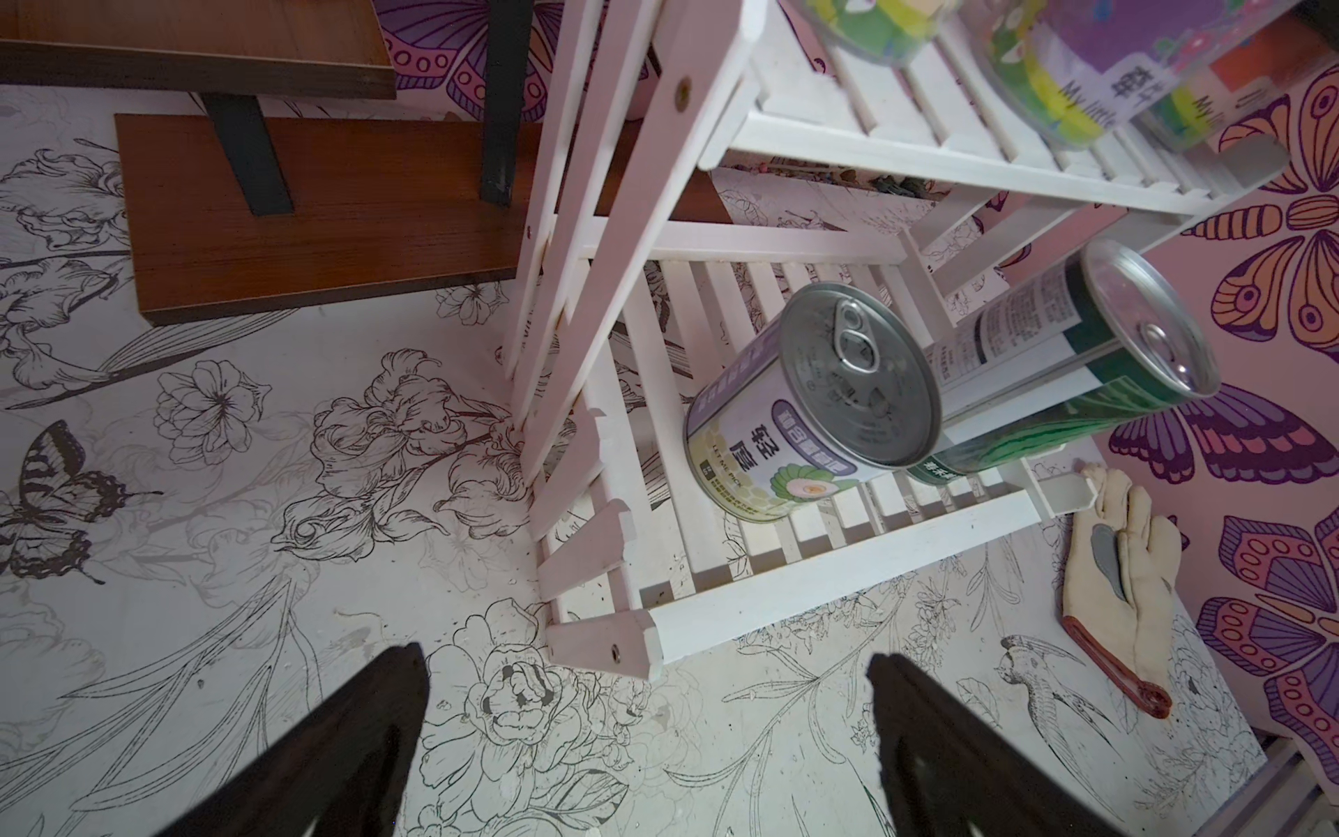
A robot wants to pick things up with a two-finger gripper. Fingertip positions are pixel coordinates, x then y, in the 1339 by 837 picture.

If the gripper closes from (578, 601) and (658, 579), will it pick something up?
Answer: Yes

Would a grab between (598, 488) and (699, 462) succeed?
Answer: No

